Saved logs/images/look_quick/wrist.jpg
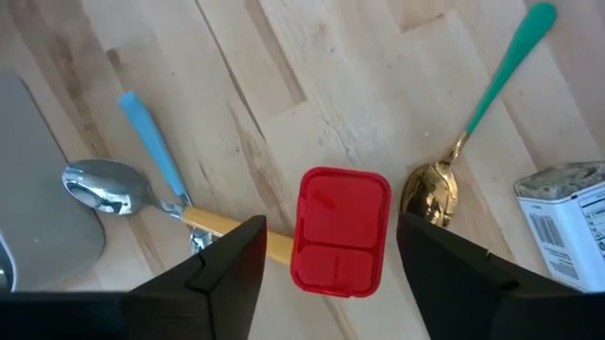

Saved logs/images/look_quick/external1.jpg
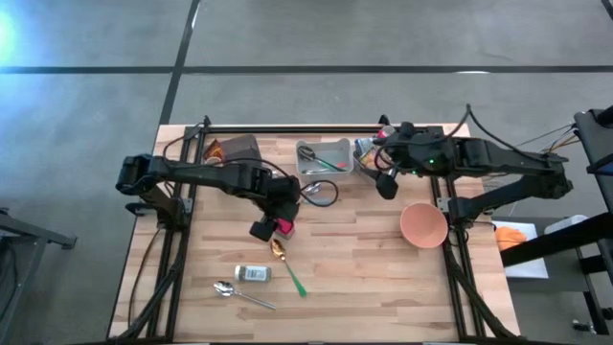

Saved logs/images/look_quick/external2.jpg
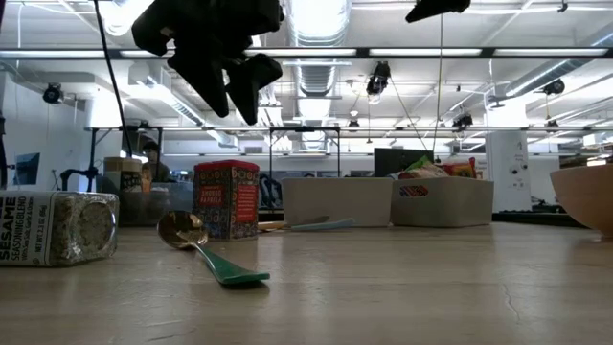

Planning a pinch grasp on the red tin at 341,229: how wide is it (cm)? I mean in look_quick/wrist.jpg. Probably around 4.7 cm.
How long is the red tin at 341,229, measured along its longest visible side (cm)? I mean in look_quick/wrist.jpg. I'd guess 6.6 cm.
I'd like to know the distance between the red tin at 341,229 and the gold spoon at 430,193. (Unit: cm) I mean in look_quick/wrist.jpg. 8.9 cm
